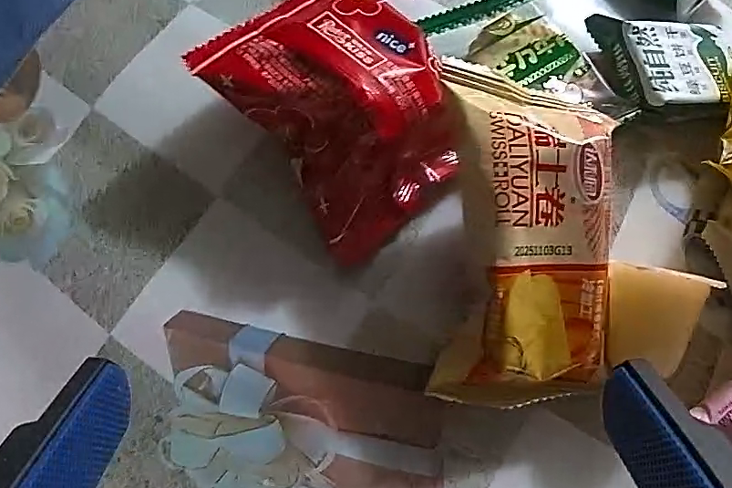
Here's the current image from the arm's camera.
Operator: Is the breadth of the red bag near [332, 71] smaller than 14 cm?
Options: No | Yes
Robot: Yes
Operator: Looking at this picture, how long is the red bag near [332, 71]?
Options: 9 cm | 3 cm | 16 cm | 5 cm
Robot: 9 cm
